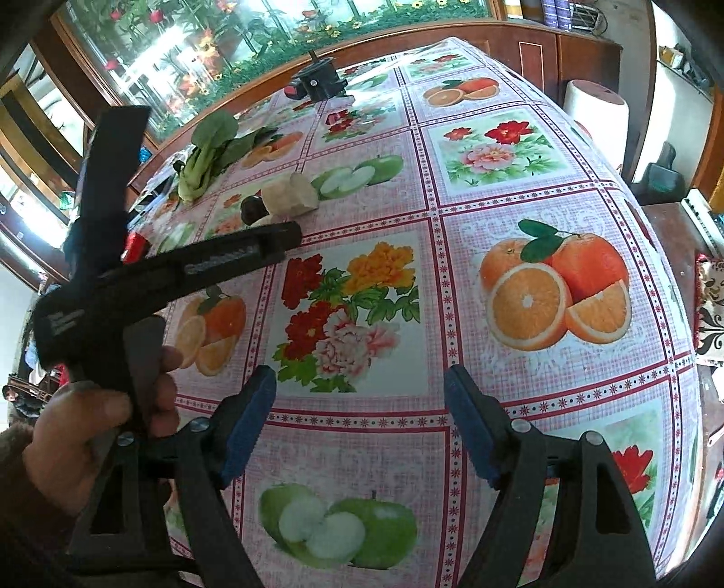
Question: quick q: the surface at (392, 431) under 5cm from the cam? Yes or no?
Answer: no

Question: Does the surface at (338, 213) fall at a range of less than 10cm from the camera? Yes or no?
Answer: no

Question: Find which of the surface at (372, 228) and the surface at (320, 510) lies farther from the camera.
Answer: For the surface at (372, 228) versus the surface at (320, 510), the deeper object is the surface at (372, 228).

Question: Can you tell how far the surface at (482, 449) is from the camera?
Answer: In this image, the depth of the surface at (482, 449) is roughly 7.0cm.

